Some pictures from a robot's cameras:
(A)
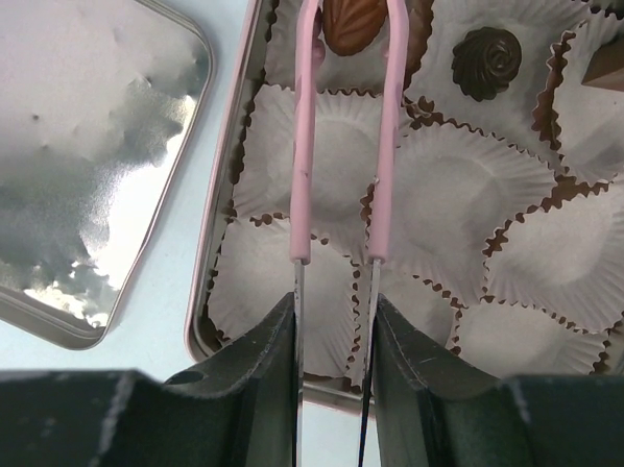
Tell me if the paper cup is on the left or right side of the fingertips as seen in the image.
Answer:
Right.
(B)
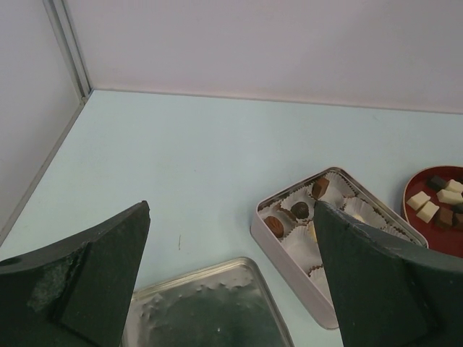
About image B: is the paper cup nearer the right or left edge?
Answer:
Right.
